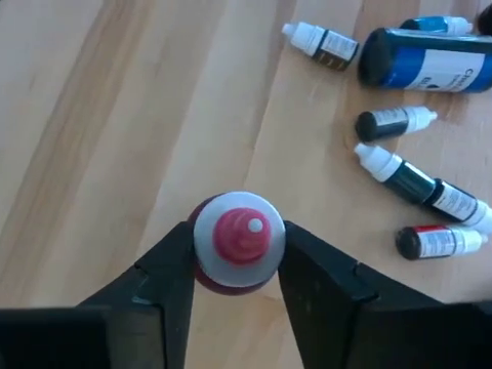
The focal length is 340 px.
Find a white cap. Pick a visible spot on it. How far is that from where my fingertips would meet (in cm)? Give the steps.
Where the fingertips would meet: at (244, 241), depth ≈ 10.9 cm
White cap: at (381, 162), depth ≈ 19.5 cm
Ahead = object depth - fingertip depth = 19.5 - 10.9 = 8.6 cm
Right of the fingertips ≈ 8.9 cm
Down from the fingertips ≈ -3.1 cm
Total distance = sqrt(ahead^2 + right^2 + down^2) = sqrt(8.6^2 + 8.9^2 + (-3.1)^2) = 12.8 cm
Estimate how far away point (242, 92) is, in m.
0.212
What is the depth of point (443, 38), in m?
0.196
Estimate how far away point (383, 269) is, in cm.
19.2
